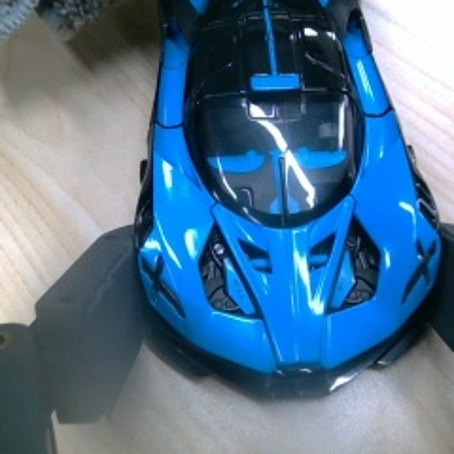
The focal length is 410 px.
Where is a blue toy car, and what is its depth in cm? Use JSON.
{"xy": [288, 241], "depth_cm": 8.5}
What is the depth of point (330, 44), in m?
0.093
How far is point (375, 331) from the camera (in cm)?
8.5
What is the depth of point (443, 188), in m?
0.122
